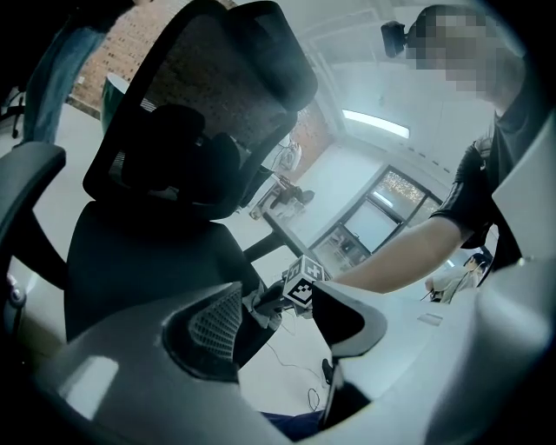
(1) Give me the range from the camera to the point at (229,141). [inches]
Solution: About 13.7 in.
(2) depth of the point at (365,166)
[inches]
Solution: The depth is 89.2 in.
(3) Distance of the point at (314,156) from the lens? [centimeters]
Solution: Around 295.0 cm.
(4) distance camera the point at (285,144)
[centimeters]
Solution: 152.7 cm, roughly.
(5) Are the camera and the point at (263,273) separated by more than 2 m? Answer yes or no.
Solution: No
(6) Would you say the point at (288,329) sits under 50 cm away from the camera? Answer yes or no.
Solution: No
